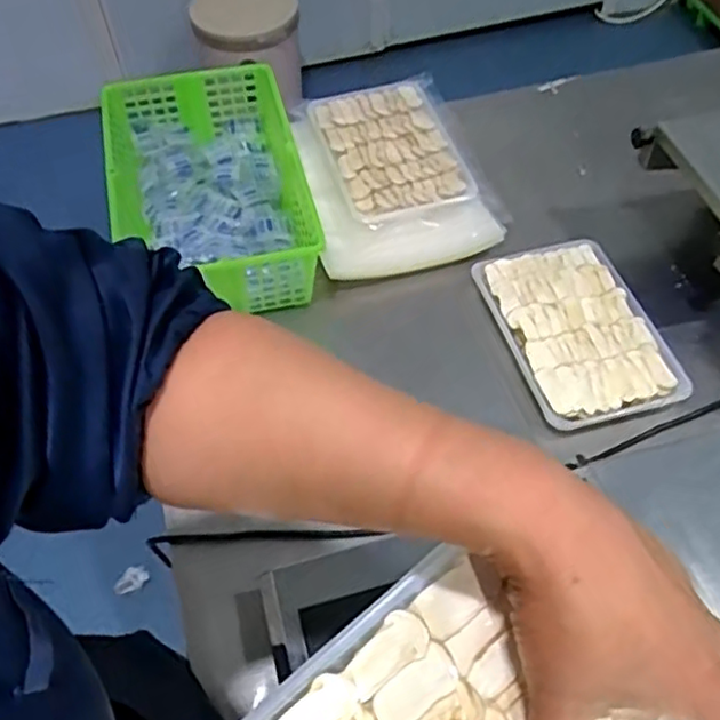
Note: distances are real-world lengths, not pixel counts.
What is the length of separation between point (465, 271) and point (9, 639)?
2.286ft

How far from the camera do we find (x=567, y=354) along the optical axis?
76.4cm

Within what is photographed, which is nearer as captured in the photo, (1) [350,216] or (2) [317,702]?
(2) [317,702]

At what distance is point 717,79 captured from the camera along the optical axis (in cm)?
107.2

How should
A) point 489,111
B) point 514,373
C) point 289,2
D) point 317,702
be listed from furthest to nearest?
point 289,2 → point 489,111 → point 514,373 → point 317,702

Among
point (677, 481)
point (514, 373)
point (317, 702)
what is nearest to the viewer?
point (317, 702)

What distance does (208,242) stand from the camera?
853mm

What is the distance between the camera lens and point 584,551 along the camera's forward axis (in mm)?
259

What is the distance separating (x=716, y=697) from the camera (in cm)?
28.0

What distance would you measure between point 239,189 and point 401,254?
0.220 metres

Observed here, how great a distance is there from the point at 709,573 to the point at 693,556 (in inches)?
0.61

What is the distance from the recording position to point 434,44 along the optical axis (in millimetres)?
2314

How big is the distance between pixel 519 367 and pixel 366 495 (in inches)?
20.24

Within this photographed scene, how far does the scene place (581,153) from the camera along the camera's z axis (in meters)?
0.975

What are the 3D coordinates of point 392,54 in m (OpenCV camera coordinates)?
(0.100, -0.935, 2.252)

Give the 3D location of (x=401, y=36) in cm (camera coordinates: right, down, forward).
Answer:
(12.6, -97.5, 221.5)

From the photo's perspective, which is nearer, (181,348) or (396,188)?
(181,348)

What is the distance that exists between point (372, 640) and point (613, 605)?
125mm

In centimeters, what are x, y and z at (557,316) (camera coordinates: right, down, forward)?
(21.2, -4.7, 79.4)

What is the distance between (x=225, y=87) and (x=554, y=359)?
1.705 feet

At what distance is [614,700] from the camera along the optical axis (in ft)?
0.911

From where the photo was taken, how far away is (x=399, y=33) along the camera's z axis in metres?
2.206
